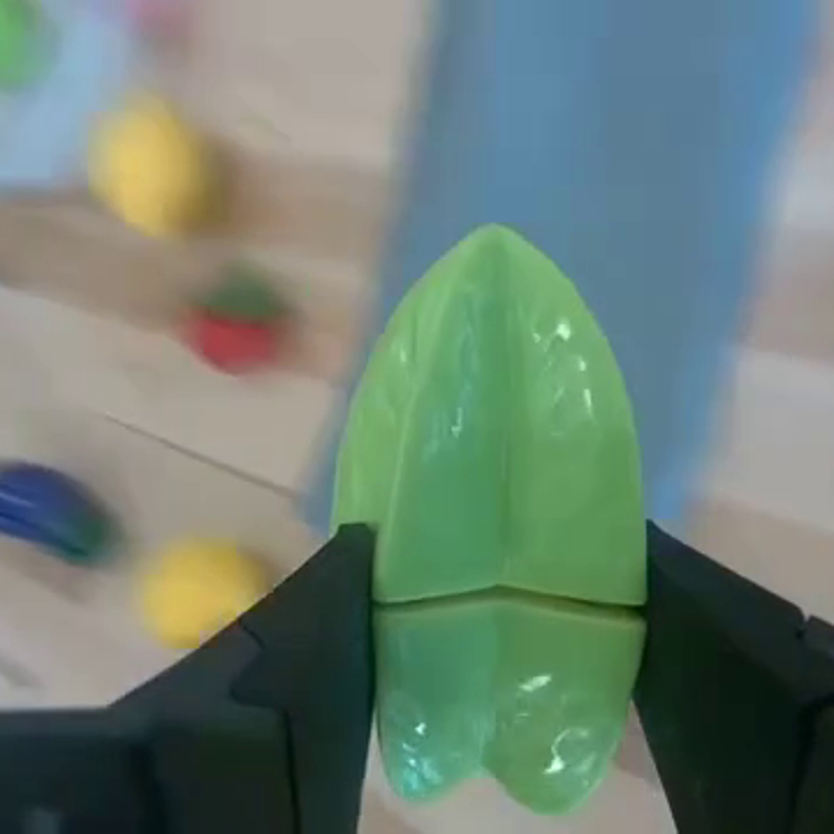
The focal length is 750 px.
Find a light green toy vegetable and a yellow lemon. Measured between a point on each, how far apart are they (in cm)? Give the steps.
Light green toy vegetable: at (492, 478), depth ≈ 9.4 cm
Yellow lemon: at (202, 587), depth ≈ 26.6 cm
Offset across the image ≈ 10.2 cm
Depth offset = 26.6 - 9.4 = 17.2 cm
Distance = √(offset across the image² + depth offset²) = √(10.2² + 17.2²) = 20.0 cm
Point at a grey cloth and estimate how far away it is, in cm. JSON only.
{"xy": [598, 128], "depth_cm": 22.2}
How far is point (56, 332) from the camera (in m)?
0.368
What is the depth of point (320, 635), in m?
0.072
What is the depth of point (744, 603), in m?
0.077
